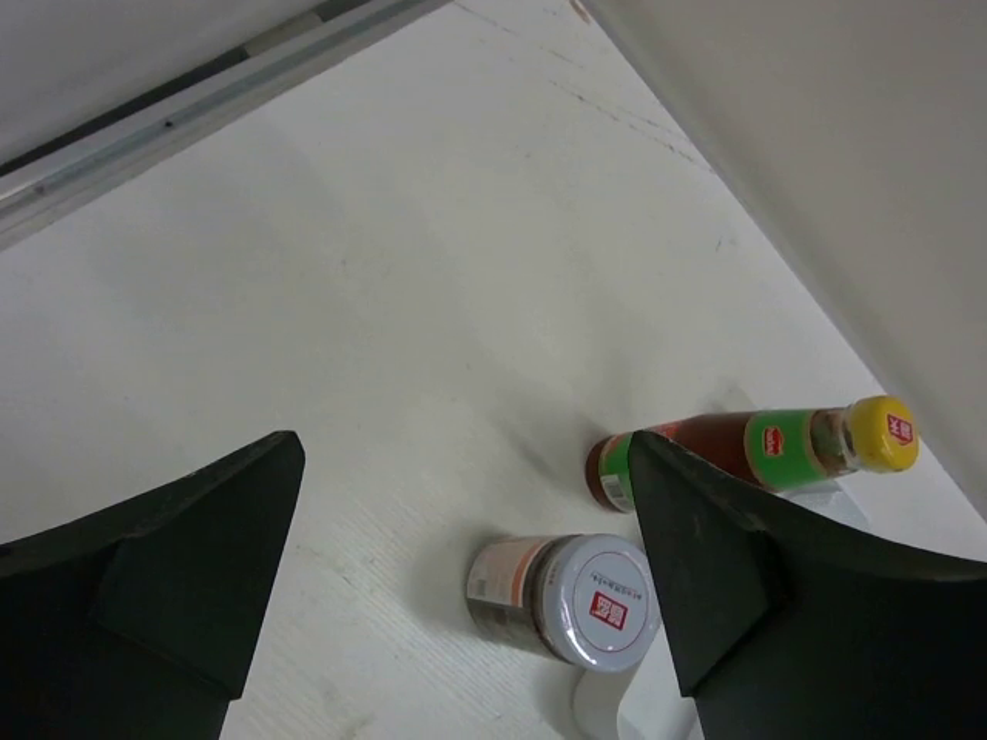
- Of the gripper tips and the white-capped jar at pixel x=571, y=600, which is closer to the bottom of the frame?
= the white-capped jar at pixel x=571, y=600
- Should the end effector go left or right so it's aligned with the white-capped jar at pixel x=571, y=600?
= right
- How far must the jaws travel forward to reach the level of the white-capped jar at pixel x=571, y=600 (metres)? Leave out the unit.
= 0.011
